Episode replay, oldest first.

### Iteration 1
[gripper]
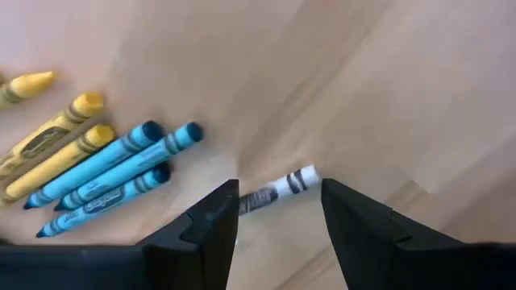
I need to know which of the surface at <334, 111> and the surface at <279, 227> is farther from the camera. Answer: The surface at <279, 227>
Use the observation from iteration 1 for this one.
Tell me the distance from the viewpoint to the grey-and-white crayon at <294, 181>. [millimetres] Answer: 107 mm

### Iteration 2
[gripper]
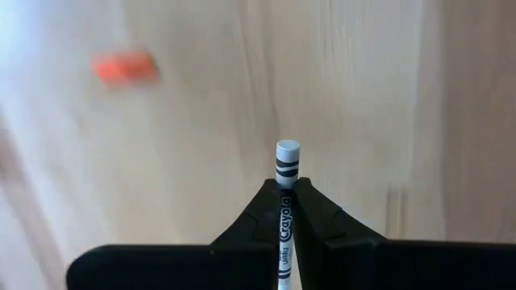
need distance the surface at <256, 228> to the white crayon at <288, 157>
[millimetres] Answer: 37 mm
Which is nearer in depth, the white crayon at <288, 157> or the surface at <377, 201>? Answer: The white crayon at <288, 157>
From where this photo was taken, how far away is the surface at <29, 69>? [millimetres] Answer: 136 mm
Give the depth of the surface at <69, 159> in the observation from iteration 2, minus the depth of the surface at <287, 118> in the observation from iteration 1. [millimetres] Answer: 50 mm
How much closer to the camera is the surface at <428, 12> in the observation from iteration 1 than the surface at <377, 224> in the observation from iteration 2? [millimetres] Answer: 63 mm

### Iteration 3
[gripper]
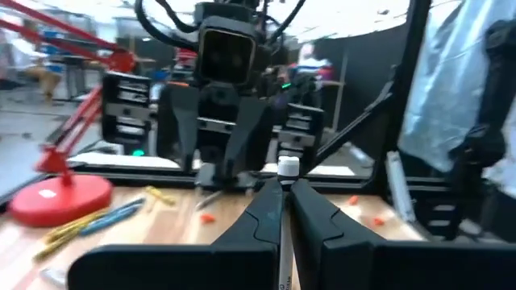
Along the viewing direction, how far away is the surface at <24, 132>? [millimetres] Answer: 3443 mm
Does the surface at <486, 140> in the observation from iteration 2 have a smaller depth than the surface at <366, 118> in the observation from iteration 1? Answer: No
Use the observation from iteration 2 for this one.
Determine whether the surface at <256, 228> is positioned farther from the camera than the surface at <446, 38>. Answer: No
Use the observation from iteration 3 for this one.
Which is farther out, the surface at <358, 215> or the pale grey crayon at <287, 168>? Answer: The surface at <358, 215>
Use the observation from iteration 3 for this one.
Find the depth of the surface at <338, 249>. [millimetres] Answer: 54 mm
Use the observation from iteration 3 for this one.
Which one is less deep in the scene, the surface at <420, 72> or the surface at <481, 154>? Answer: The surface at <481, 154>
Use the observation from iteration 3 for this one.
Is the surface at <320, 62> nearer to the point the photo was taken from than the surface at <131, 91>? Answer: No
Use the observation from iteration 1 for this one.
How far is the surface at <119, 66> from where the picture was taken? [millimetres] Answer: 100 mm
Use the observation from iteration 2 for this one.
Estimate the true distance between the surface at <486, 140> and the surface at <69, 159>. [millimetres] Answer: 222 mm
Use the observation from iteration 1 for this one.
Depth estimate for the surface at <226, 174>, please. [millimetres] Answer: 114 mm
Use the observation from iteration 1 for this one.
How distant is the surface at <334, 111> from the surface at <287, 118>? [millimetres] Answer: 18 mm
